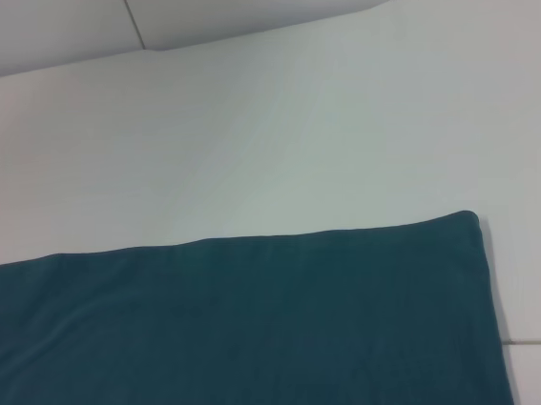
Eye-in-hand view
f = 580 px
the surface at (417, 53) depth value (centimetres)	62.9
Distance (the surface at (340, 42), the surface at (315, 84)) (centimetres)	10.1
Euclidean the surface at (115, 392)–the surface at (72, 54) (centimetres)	68.4
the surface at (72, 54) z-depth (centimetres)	91.2
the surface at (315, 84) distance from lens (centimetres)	64.0
